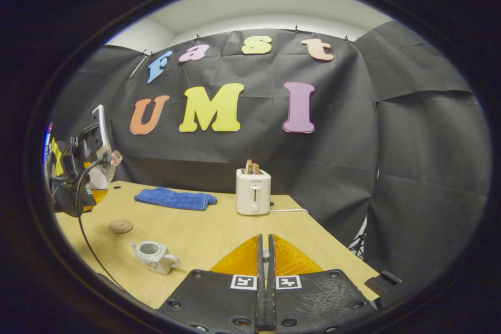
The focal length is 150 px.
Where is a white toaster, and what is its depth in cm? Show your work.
Pixel: (252, 192)
Edges: (235, 191), (269, 192)
Apparent span = √((269 - 235)² + (192 - 191)²) = 34 px
Physical span ≈ 12.0 cm
Distance = focal length × physical span / apparent span = 150 × 12.0 / 34 = 52.9 cm
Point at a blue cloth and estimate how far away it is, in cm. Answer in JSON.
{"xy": [185, 201], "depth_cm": 57.3}
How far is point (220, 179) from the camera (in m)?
0.756
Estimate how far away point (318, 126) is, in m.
0.661
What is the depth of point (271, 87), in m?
0.638
